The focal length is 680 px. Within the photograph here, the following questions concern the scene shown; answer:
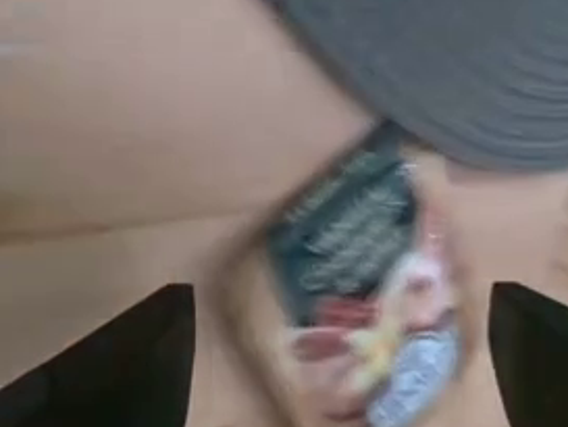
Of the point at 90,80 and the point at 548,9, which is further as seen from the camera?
the point at 548,9

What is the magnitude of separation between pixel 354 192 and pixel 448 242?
0.112 ft

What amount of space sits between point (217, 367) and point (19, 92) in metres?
0.069

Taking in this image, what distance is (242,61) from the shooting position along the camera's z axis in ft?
0.385

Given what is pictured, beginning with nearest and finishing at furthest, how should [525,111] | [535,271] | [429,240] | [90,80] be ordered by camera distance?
[90,80] → [429,240] → [525,111] → [535,271]

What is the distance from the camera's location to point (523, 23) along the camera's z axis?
0.563 ft

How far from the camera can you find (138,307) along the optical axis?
0.095 m

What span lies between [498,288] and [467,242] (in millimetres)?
88

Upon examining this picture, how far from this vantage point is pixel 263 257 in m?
0.132

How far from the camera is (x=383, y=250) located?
0.486 ft

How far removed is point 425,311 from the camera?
0.160m

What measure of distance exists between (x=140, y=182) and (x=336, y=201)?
0.146 ft

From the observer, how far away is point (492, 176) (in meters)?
0.187

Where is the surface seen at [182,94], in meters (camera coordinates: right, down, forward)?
(-0.017, -0.020, 0.111)

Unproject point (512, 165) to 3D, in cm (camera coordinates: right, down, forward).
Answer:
(6.6, -1.4, 19.2)

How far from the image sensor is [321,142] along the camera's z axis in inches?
5.41

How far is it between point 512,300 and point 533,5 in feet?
0.345

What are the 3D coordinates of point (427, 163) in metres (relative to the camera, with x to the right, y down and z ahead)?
(0.035, -0.012, 0.164)

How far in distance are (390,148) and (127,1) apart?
0.227 feet

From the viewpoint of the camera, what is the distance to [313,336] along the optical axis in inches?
5.53

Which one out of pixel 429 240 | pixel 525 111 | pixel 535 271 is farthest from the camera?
pixel 535 271

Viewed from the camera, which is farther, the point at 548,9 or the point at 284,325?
the point at 548,9

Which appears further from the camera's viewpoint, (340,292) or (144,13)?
(340,292)
